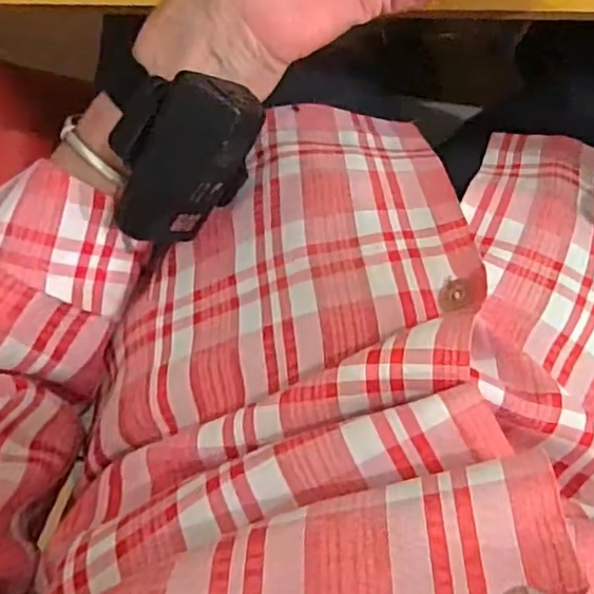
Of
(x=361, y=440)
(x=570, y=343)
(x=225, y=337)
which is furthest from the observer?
(x=225, y=337)

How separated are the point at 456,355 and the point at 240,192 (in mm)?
137

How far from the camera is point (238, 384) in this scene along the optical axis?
253 millimetres

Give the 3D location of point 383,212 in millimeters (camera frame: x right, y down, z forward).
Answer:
(38, -36, 265)

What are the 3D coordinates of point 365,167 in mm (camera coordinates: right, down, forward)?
(33, -61, 291)

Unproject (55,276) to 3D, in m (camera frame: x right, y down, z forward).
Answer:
(-0.094, -0.010, 0.282)

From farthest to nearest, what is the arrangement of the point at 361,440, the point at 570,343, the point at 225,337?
1. the point at 225,337
2. the point at 570,343
3. the point at 361,440

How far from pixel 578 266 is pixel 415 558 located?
0.142 m

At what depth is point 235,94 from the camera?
9.30 inches

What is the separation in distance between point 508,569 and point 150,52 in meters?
0.230

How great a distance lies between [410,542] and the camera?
0.544ft

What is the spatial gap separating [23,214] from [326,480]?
168 millimetres

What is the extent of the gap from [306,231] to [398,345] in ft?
0.241

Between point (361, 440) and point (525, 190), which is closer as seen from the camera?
point (361, 440)

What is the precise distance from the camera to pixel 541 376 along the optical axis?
21.4 centimetres

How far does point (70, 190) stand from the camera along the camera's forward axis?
10.88 inches

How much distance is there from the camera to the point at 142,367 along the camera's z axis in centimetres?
27.7

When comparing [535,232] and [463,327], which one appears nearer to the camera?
[463,327]

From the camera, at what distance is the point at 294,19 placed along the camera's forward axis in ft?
0.866

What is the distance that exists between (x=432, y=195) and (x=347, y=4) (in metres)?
0.096

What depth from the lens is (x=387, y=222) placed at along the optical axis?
26.0 centimetres

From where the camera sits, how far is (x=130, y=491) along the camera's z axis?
0.828 ft
